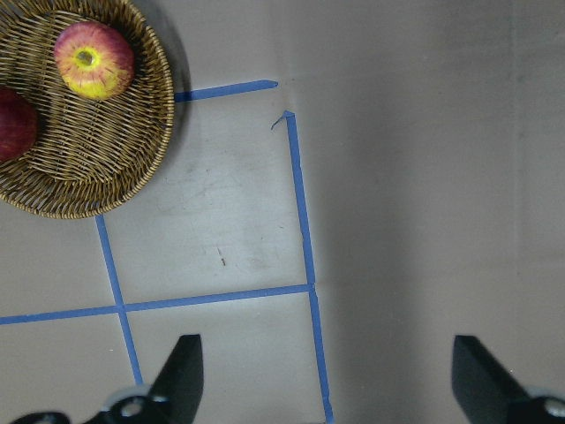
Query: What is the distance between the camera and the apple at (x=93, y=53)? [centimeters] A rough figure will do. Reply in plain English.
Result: In this image, the depth of the apple at (x=93, y=53) is roughly 37 centimeters.
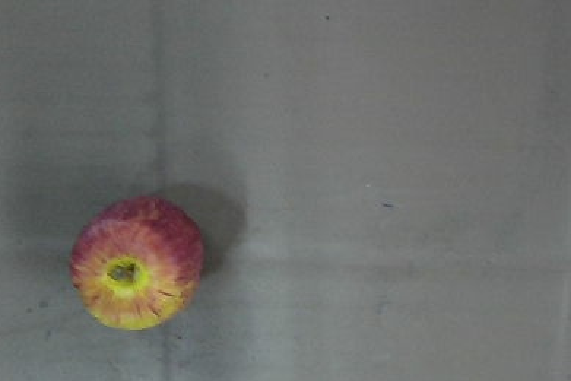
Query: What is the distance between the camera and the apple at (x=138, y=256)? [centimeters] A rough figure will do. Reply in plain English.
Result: In this image, the depth of the apple at (x=138, y=256) is roughly 34 centimeters.
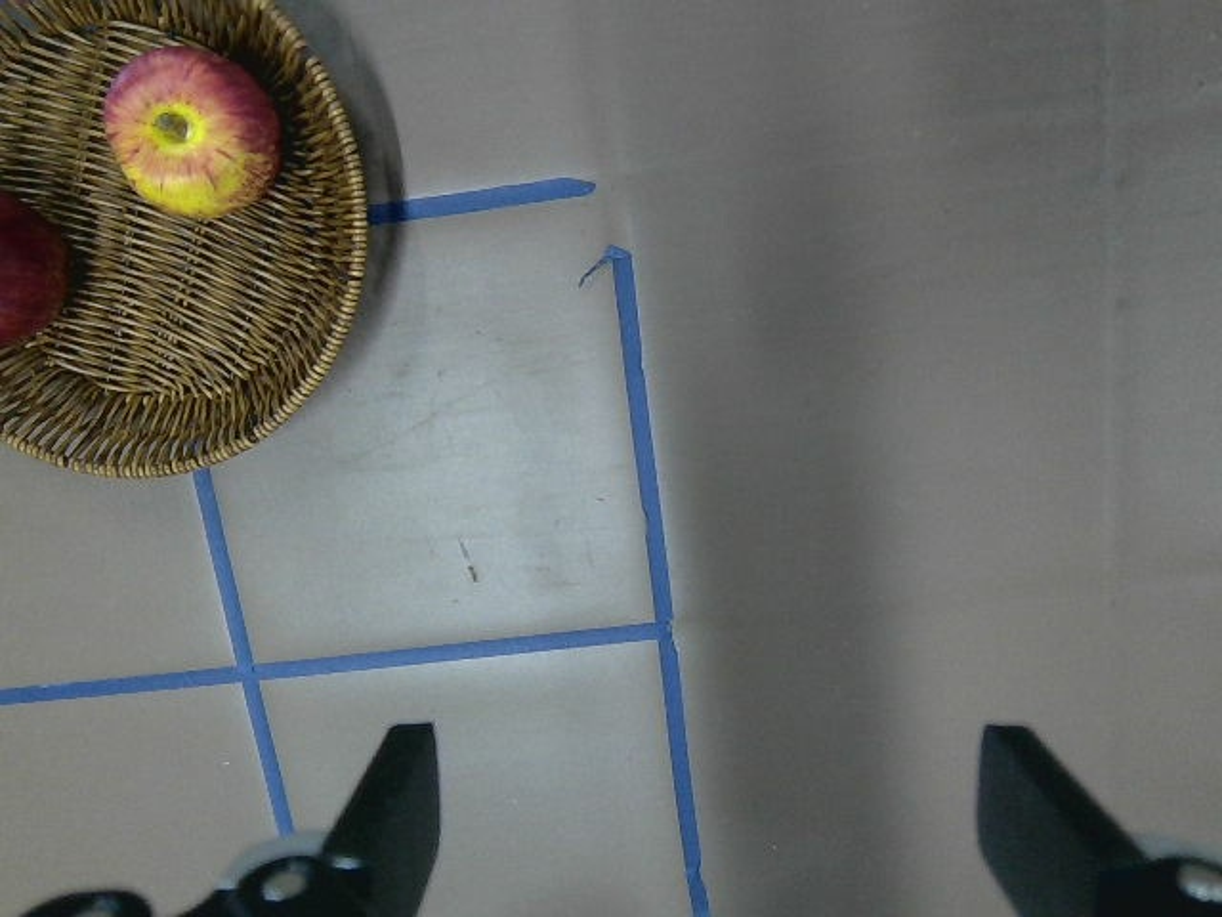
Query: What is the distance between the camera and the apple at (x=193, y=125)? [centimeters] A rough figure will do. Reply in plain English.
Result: In this image, the depth of the apple at (x=193, y=125) is roughly 37 centimeters.
